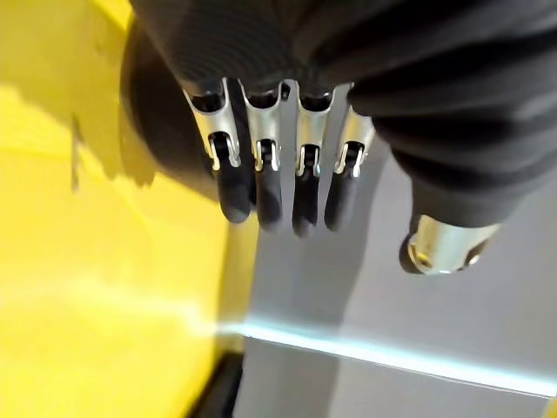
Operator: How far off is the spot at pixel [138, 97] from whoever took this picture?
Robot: approx. 15.1 centimeters
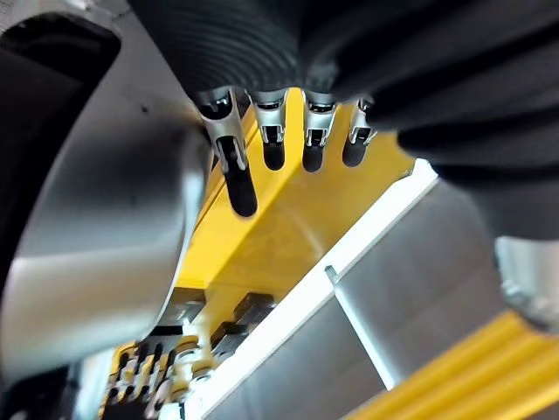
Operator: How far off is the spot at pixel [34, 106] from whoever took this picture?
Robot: approx. 8.8 centimeters
